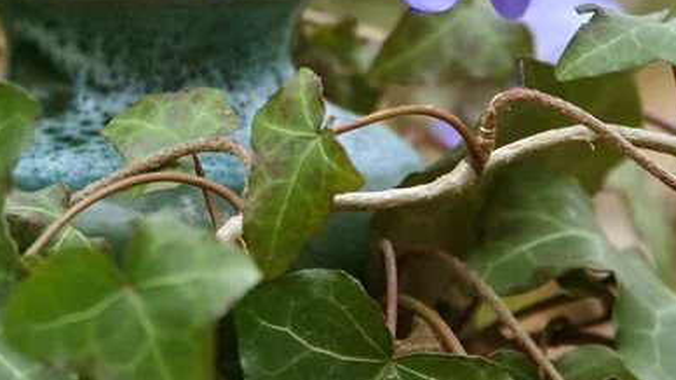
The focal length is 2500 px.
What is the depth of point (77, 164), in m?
0.247
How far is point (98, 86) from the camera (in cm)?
25.3
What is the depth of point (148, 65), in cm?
25.2
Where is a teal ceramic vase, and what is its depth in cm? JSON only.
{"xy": [145, 56], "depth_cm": 25.2}
